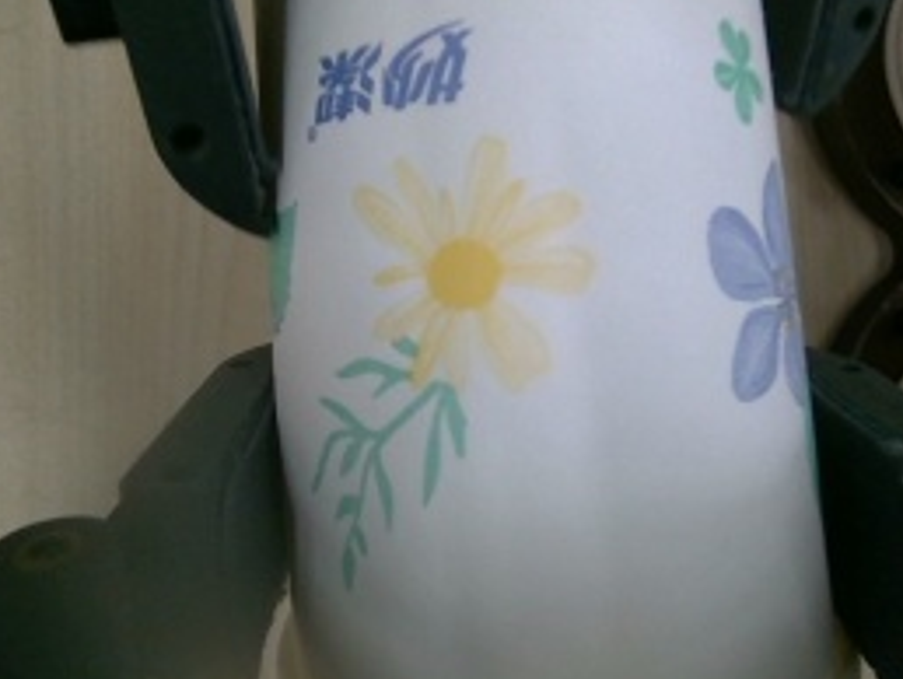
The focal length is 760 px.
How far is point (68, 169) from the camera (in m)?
0.167
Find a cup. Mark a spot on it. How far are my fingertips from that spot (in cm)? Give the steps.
Where the fingertips would meet: pixel (527, 390), depth ≈ 11.2 cm
Cup: pixel (558, 593), depth ≈ 5.6 cm
Ahead = object depth - fingertip depth = 5.6 - 11.2 = -5.6 cm
Right of the fingertips ≈ -0.2 cm
Down from the fingertips ≈ 1.2 cm
Straight-line distance = sqrt(ahead^2 + right^2 + down^2) = sqrt((-5.6)^2 + (-0.2)^2 + 1.2^2) = 5.7 cm
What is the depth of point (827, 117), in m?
0.192
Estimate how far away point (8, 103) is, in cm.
16.5
